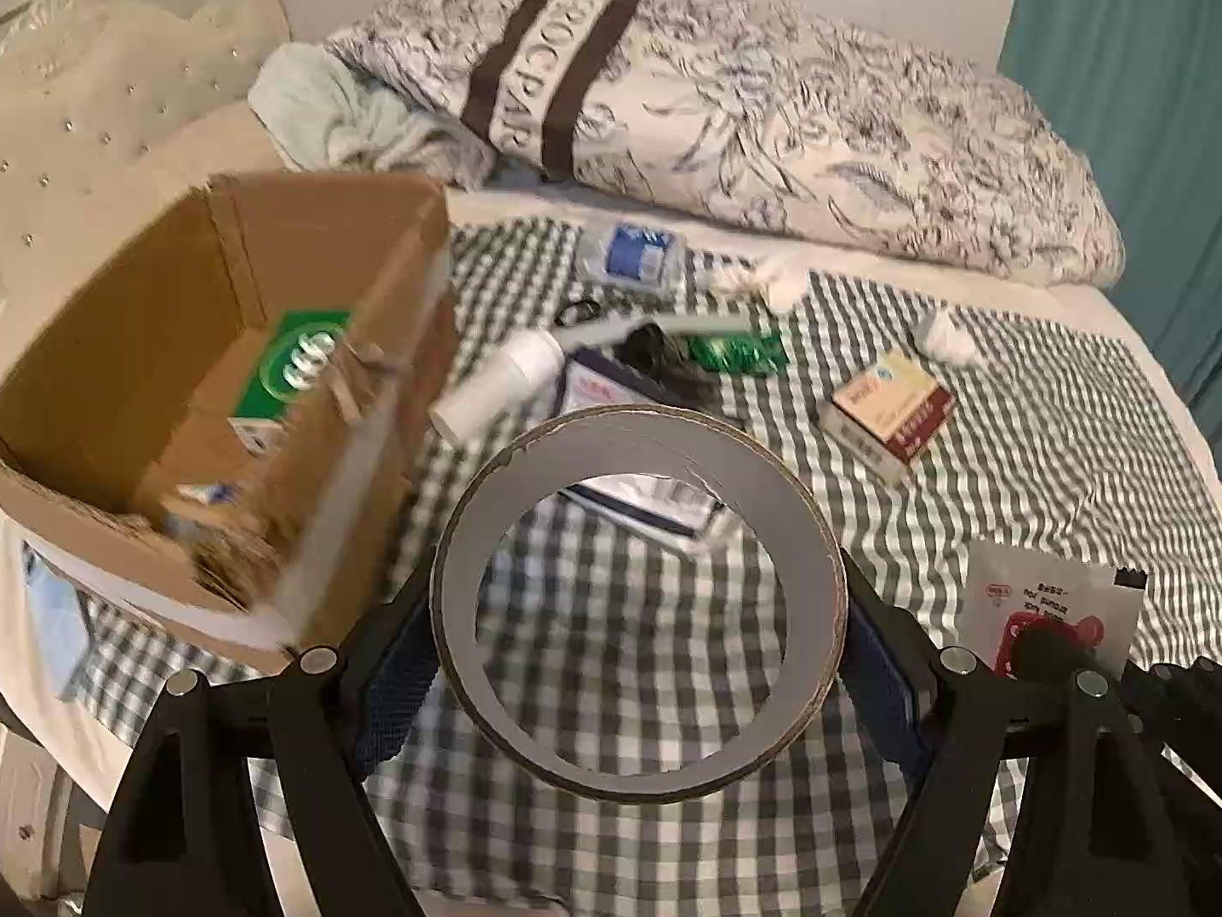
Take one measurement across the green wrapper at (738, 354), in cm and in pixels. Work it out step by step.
Actual size ≈ 7.4 cm
Edge pixels: (690, 356), (786, 354)
Apparent size = √((786 - 690)² + (356 - 354)²) = 96 px
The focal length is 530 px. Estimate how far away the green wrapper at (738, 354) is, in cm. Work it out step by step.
Depth = focal length · actual size / apparent size = 530 · 7.4 / 96 = 40.9 cm
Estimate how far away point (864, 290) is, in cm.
51.4
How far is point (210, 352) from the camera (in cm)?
32.0
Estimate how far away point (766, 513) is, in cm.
11.8
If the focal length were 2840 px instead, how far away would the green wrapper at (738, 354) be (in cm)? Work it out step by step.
Depth = focal length · actual size / apparent size = 2840 · 7.4 / 96 = 218.9 cm
